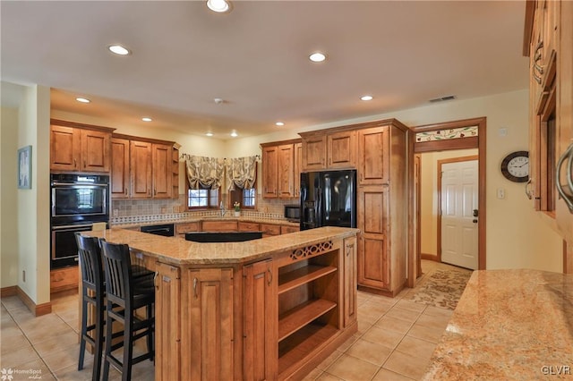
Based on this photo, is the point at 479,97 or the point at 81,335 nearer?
the point at 81,335

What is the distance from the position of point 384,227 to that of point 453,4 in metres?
2.72

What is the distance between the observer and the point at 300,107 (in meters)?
4.21

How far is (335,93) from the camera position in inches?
140

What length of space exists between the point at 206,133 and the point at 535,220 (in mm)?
5652

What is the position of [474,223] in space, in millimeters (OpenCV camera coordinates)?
(3451, 601, 5258)

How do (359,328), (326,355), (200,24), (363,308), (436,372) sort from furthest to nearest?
(363,308) > (359,328) > (326,355) > (200,24) > (436,372)

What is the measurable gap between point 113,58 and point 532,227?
16.2 ft

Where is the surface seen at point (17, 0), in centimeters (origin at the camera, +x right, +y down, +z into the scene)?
(-174, -123, 184)

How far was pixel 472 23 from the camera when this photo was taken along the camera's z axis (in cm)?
212

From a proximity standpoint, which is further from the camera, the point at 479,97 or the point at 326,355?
the point at 479,97

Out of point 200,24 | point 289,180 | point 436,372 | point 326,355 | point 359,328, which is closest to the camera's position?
point 436,372

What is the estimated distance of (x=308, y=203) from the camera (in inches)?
181

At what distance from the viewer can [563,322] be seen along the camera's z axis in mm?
1167

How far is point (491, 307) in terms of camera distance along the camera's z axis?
1.33 metres

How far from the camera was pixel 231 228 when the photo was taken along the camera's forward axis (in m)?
5.92

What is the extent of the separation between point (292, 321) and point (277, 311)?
17.2 inches

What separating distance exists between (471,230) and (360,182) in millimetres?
2739

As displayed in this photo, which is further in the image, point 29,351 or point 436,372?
point 29,351

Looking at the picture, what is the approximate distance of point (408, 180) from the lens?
173 inches

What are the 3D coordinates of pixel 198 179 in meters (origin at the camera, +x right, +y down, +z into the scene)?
(-1.88, -0.24, 6.10)

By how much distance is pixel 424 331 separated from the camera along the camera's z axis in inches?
119

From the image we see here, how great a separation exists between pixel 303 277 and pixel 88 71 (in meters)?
2.95
